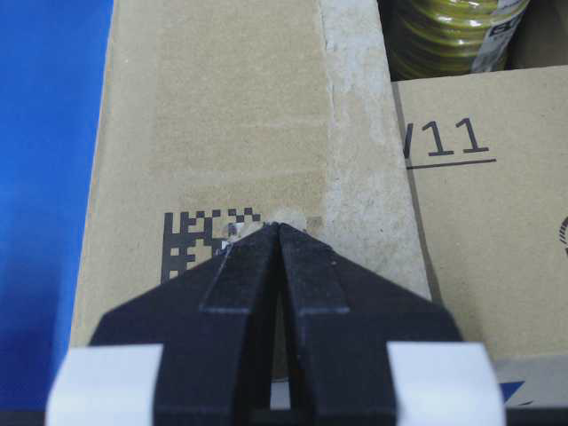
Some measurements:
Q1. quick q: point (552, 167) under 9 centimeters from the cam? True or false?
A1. False

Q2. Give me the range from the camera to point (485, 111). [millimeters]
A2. Approximately 202 millimeters

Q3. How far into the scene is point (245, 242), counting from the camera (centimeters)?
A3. Approximately 14.3 centimeters

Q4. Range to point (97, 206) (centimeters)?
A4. Approximately 18.1 centimeters

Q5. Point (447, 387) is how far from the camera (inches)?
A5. Approximately 3.1 inches

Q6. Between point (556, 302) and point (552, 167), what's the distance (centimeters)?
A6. Approximately 4.7 centimeters

